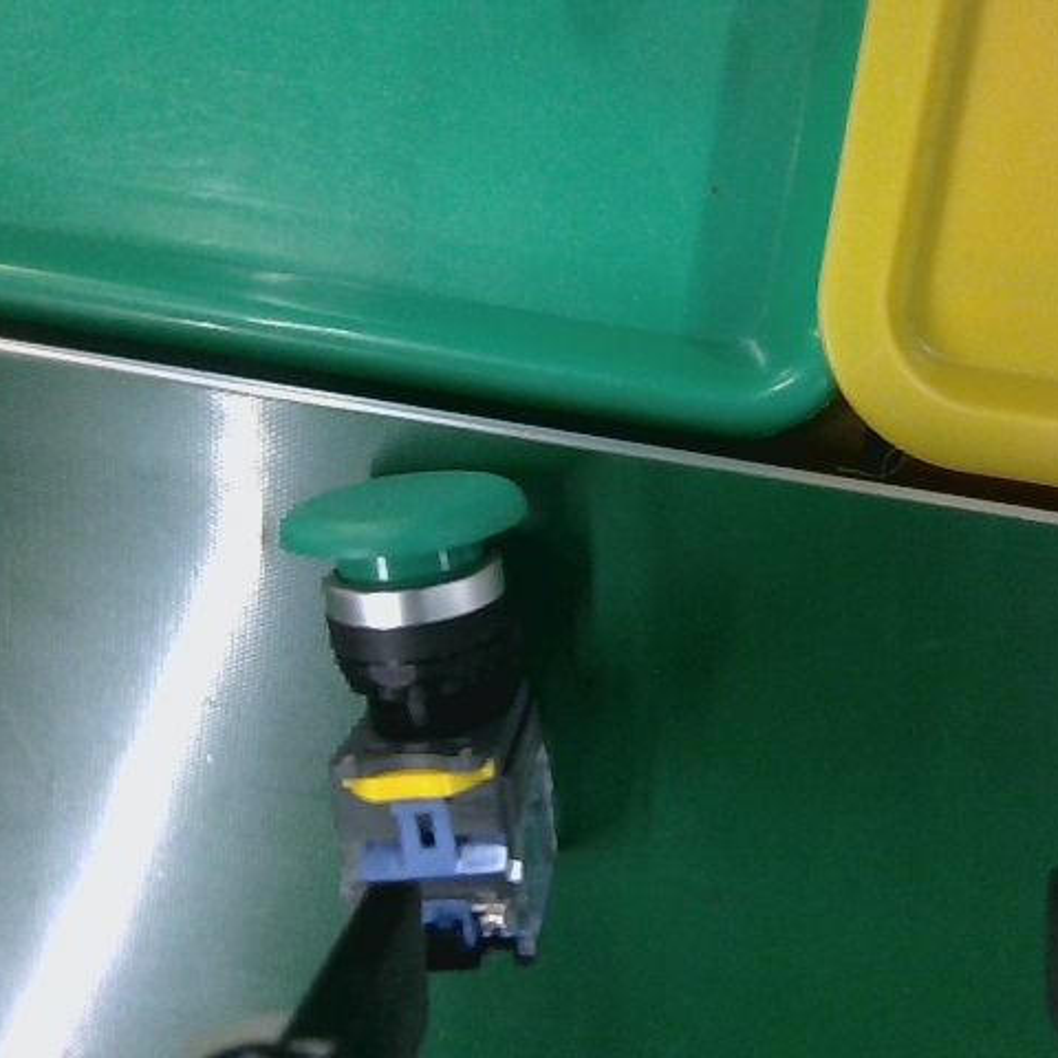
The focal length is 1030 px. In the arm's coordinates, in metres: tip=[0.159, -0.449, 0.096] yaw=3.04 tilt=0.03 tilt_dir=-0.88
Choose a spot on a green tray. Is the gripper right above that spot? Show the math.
Green tray: at (543, 203)
Spot straight below the gripper: (720, 821)
Gap right in the picture ≈ -0.037 m
Gap up in the picture ≈ 0.128 m
Picture right, in the arm's axes = (cos(yaw), sin(yaw)) = (cos(3.04), sin(3.04)) = (-0.995, 0.101)
Picture up, in the arm's axes = (-sin(yaw), cos(yaw)) = (-0.101, -0.995)
Move = gap right × picture right + gap up × picture up = -0.037 × (-0.995, 0.101) + 0.128 × (-0.101, -0.995) = (0.024, -0.131) m
Target = tip + move = (0.159, -0.449) + (0.024, -0.131) = (0.183, -0.580) m
Distance to move = √(0.024² + (-0.131)²) = 0.133 m
Lined up (within 0.02 m)? 0.133 ≥ 0.02, so no
